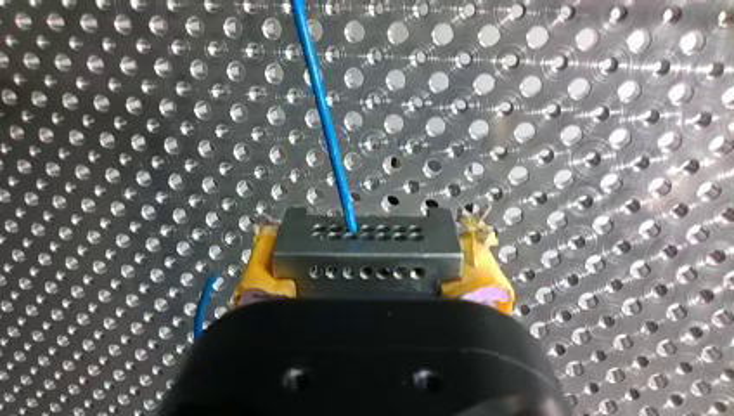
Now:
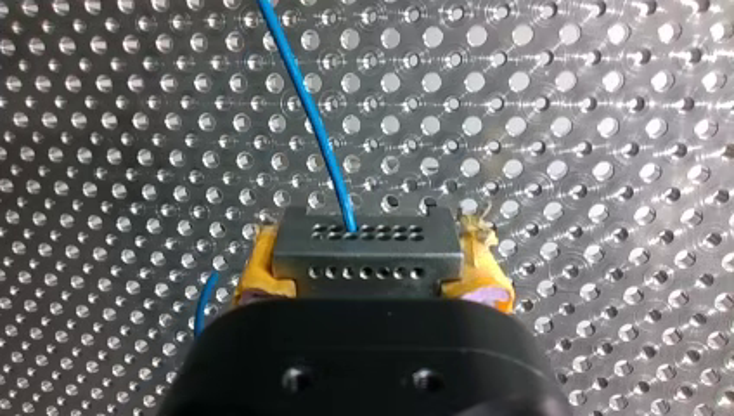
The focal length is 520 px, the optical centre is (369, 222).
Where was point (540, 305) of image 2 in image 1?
[537, 312]
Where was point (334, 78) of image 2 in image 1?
[337, 73]
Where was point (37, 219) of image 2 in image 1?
[28, 199]
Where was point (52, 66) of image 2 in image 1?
[41, 43]
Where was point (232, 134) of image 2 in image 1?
[229, 124]
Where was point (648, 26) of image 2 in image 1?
[670, 35]
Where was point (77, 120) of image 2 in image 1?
[67, 101]
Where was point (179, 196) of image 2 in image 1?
[174, 184]
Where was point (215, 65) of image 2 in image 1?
[212, 51]
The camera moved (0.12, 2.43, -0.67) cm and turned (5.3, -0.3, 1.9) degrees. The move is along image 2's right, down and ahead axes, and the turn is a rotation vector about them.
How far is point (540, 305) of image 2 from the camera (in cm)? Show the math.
Match in image 1: (537, 312)
Lens distortion: small
Without the rotation = (537, 312) rotated by (-5.3, 0.3, -1.9) degrees = (547, 357)
Shift in y = 357 - 305 = 52 px
Pixels from centre = 357 - 222 = 135 px
Depth = (focal length · move down - pixels from centre · move ahead) / shift = (520 · 2.43 - 135 · (-0.67)) / 52 = (1263.6 - (-90.45)) / 52 = 1354.05 / 52 = 26.0 cm
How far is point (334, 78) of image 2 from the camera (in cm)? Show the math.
Match in image 1: (337, 73)
Lens distortion: small
Without the rotation = (337, 73) rotated by (-5.3, 0.3, -1.9) degrees = (336, 125)
Shift in y = 125 - 78 = 47 px
Pixels from centre = 125 - 222 = -97 px
Depth = (focal length · move down - pixels from centre · move ahead) / shift = (520 · 2.43 - (-97) · (-0.67)) / 47 = (1263.6 - 64.99) / 47 = 1198.61 / 47 = 25.5 cm
